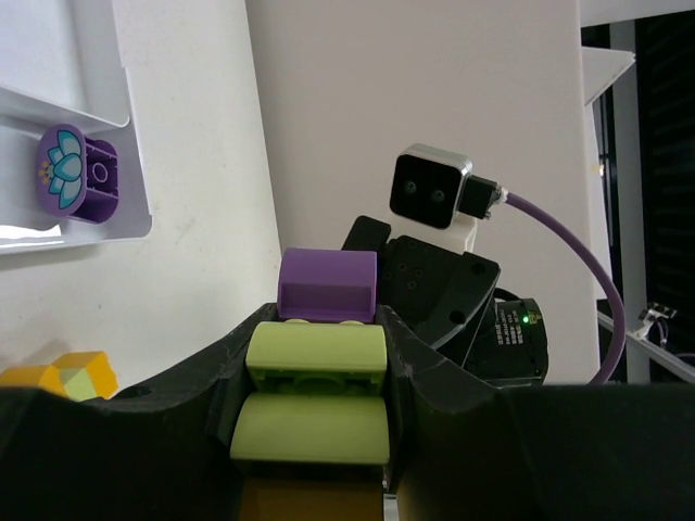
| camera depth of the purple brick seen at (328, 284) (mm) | 143 |
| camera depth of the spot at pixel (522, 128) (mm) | 717 |
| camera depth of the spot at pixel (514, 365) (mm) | 283 |
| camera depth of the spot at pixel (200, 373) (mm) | 84 |
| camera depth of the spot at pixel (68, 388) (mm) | 263 |
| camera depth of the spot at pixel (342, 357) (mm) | 99 |
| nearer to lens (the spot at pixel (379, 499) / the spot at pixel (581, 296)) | spot at pixel (379, 499) |
